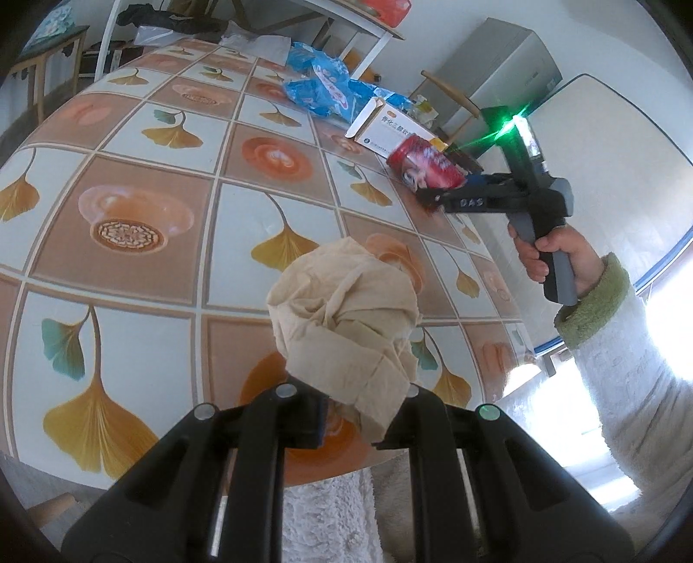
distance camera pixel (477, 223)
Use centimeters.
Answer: Depth: 169.4 centimeters.
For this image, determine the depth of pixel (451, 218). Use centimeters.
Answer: Somewhere near 35.6 centimeters.
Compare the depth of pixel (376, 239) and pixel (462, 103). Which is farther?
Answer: Pixel (462, 103), I'd say.
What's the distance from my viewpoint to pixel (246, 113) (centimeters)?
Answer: The depth is 22.5 centimeters.
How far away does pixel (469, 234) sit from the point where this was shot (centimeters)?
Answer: Depth: 36.3 centimeters.
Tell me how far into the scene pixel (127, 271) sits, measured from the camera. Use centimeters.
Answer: That's 9.0 centimeters.
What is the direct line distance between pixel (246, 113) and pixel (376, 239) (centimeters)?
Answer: About 19.0 centimeters.
